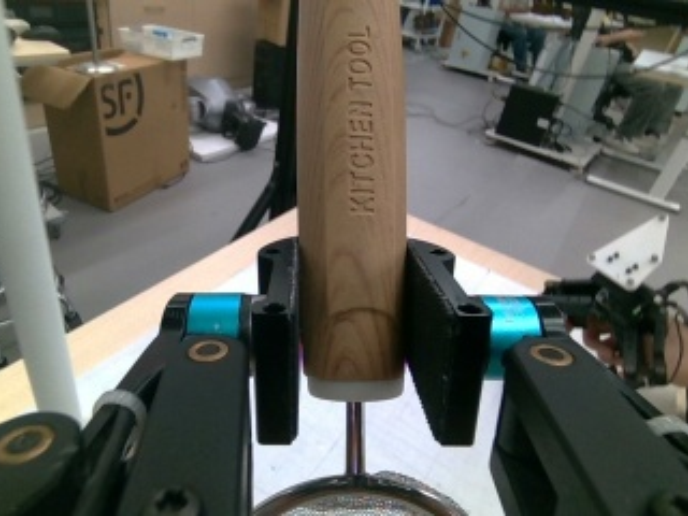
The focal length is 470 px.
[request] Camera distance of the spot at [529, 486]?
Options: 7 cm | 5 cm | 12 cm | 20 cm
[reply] 7 cm
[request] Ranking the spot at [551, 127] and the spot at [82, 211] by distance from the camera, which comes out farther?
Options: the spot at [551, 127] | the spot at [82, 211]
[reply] the spot at [551, 127]
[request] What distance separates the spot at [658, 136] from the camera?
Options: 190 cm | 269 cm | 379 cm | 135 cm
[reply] 379 cm
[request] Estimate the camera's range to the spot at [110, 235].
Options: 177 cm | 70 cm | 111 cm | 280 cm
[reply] 177 cm
